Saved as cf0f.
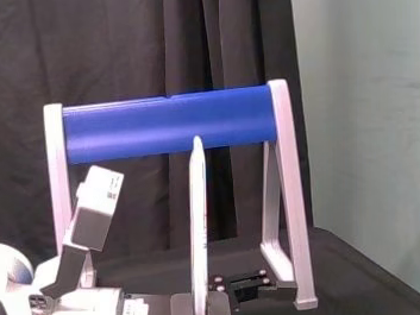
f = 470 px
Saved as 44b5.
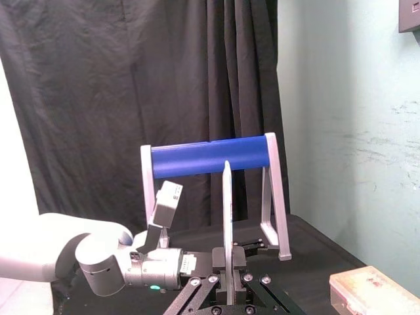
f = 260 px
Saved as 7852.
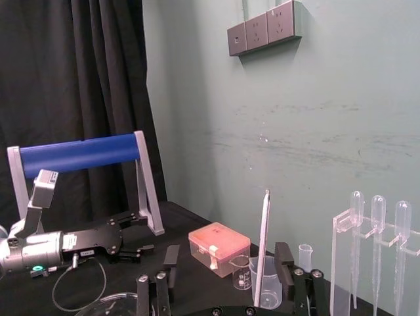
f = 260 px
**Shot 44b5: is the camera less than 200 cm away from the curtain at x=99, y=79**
yes

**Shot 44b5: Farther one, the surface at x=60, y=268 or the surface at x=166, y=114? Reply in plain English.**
That would be the surface at x=166, y=114.

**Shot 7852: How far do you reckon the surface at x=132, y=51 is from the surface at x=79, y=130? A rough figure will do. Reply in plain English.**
That's roughly 44 cm.

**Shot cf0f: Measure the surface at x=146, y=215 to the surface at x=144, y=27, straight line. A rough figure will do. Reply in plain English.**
47 cm

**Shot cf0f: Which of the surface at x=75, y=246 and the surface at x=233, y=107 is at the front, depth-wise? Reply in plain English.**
The closer one is the surface at x=75, y=246.

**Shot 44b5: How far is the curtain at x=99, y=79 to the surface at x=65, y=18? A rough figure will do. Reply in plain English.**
Around 32 cm, point to point.

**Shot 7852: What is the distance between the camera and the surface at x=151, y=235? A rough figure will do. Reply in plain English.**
I'd estimate 70 cm.

